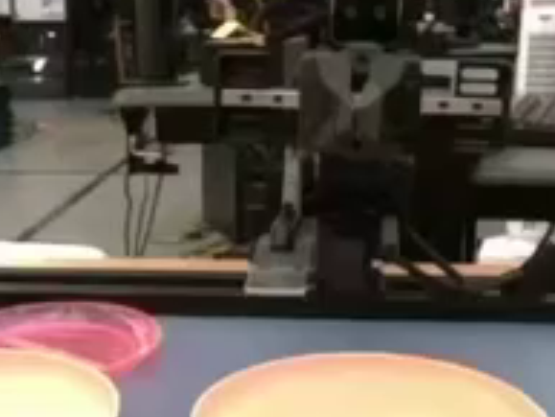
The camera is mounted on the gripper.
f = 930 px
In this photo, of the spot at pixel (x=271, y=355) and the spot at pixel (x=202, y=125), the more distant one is the spot at pixel (x=202, y=125).
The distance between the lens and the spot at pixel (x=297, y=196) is 76.9 centimetres.
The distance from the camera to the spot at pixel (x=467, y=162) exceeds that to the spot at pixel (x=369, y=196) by 34.6 centimetres.
